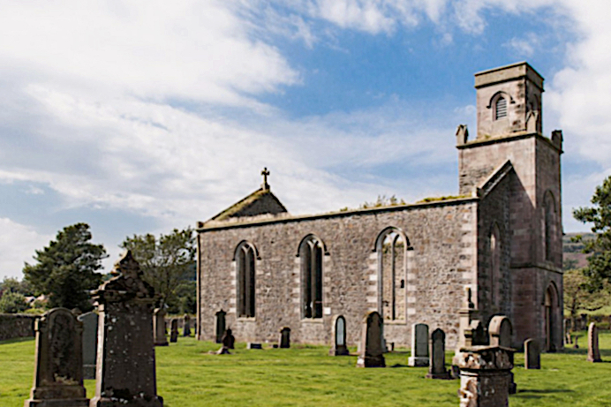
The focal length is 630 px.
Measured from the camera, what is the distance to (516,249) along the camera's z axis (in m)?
27.0

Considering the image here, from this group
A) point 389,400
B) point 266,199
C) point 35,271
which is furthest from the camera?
point 35,271

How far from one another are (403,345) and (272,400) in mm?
14162

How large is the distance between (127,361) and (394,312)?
1954cm

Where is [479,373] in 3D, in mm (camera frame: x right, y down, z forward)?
(1880, 1828, 6694)

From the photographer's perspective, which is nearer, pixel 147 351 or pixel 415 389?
pixel 147 351

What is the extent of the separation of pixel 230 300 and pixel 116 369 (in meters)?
23.2

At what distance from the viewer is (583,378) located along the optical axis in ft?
54.7

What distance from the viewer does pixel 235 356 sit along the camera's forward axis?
2176cm

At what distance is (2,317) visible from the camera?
100 feet

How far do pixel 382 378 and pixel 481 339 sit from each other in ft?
10.2

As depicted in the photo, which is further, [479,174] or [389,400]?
[479,174]

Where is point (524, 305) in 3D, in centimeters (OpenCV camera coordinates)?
(926, 429, 2630)

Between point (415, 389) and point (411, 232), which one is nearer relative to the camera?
point (415, 389)

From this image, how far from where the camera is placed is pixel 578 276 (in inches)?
2081

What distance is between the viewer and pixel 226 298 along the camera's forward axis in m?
31.9

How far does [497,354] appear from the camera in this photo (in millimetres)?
6864

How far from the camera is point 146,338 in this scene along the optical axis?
9.00 m

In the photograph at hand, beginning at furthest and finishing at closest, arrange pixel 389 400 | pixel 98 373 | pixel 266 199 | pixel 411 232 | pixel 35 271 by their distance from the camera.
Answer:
1. pixel 35 271
2. pixel 266 199
3. pixel 411 232
4. pixel 389 400
5. pixel 98 373

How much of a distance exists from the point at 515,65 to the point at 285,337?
1588 centimetres

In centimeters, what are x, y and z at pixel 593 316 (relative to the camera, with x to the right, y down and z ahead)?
(2317, 909, 5004)

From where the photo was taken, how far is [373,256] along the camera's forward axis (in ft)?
87.7

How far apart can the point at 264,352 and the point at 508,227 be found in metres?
11.8
